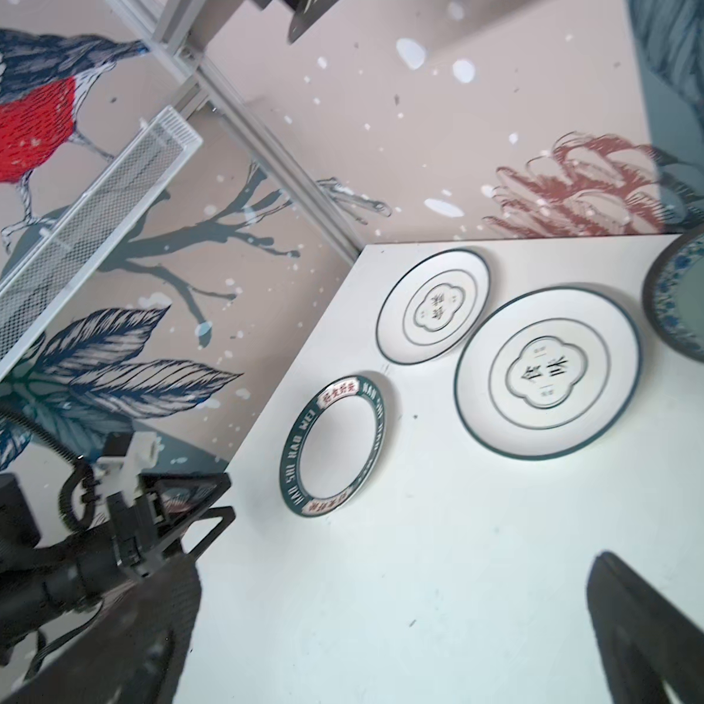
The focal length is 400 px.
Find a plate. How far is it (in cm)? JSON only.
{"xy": [550, 362], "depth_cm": 39.2}
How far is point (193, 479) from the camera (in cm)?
38.5
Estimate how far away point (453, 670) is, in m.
0.309
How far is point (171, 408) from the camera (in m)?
0.663
